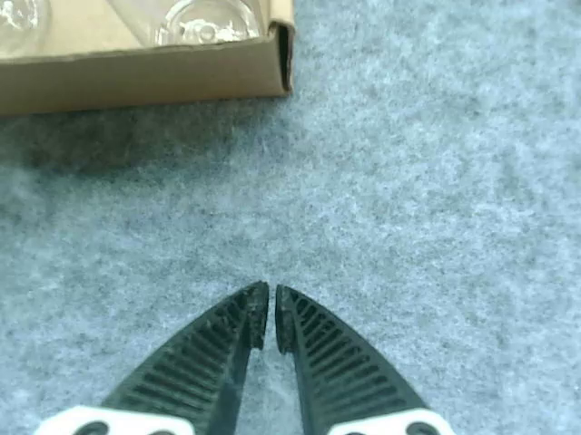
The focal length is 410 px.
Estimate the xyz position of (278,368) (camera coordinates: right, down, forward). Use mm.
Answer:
(-7, 48, 132)

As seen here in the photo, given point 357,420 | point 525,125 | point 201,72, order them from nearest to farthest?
point 357,420 < point 201,72 < point 525,125

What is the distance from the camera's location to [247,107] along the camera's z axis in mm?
146

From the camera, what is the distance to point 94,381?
134 millimetres

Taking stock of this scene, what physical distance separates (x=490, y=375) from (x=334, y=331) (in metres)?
0.061

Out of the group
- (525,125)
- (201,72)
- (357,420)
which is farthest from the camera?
(525,125)

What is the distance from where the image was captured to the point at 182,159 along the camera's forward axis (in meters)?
0.144

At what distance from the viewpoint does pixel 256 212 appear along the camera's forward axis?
0.460 ft

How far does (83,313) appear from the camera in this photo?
5.42 inches

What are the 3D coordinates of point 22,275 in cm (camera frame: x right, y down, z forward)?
(-9.5, 2.0, 14.0)

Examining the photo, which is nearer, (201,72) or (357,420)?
(357,420)

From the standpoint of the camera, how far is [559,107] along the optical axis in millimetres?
141

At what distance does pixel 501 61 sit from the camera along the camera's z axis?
14.4 centimetres

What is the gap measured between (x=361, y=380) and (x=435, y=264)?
5.9 cm

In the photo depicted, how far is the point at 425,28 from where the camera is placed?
0.147 meters

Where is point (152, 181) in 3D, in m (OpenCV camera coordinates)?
(-0.052, -0.013, 0.143)

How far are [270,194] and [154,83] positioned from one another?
50 mm

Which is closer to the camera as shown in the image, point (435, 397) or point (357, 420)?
point (357, 420)

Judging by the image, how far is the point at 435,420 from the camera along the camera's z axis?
3.02 inches

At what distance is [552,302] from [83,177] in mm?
163

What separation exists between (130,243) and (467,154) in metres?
0.119

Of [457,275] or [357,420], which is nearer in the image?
[357,420]

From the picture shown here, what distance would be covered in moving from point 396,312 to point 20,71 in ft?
0.430
